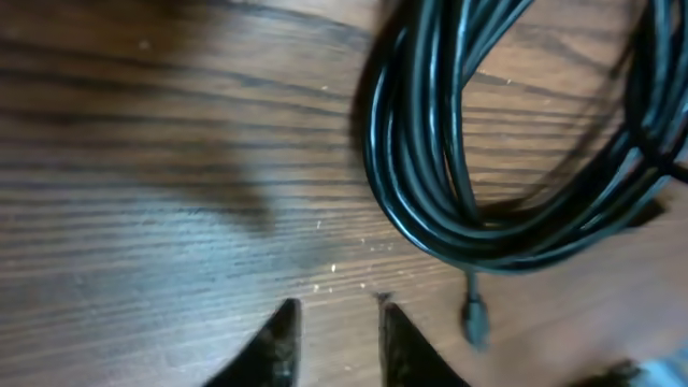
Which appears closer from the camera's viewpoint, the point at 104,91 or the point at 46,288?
the point at 104,91

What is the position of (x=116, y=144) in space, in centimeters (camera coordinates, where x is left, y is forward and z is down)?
(4.9, 7.4, -1.1)

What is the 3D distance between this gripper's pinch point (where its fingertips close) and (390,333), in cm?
2.4

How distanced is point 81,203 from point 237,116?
4.0cm

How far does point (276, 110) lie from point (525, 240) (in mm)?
106

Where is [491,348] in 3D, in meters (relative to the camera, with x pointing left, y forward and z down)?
(-0.101, 0.239, 0.106)

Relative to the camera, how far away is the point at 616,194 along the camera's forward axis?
0.136 meters

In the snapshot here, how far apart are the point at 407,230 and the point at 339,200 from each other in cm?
2.3

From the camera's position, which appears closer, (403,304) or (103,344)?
(103,344)

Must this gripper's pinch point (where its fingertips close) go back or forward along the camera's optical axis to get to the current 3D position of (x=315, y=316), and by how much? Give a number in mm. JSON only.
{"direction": "forward", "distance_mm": 43}

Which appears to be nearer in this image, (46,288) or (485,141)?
(46,288)

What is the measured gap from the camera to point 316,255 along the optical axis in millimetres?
117

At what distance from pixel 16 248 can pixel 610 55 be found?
17.5 centimetres

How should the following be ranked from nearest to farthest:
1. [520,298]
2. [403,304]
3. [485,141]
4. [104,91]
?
[104,91], [485,141], [403,304], [520,298]

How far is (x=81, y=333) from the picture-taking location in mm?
100

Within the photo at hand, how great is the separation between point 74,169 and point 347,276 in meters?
0.090

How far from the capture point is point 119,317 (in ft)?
0.333

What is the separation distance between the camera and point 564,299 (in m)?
0.236

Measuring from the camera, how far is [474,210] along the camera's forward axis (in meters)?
0.112

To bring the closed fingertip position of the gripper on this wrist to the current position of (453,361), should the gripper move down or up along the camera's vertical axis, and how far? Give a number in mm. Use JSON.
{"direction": "down", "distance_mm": 75}

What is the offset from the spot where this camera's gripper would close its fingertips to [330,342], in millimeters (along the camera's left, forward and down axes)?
(6, 59, 32)

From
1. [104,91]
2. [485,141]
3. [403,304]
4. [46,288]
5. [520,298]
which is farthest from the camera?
[520,298]

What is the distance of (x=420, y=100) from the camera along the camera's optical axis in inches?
3.27

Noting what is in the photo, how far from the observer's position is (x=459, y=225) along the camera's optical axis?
0.373 ft

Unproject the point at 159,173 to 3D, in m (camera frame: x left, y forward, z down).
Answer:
(0.043, 0.081, -0.005)

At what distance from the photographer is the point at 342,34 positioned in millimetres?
78

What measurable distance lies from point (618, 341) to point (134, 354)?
468 millimetres
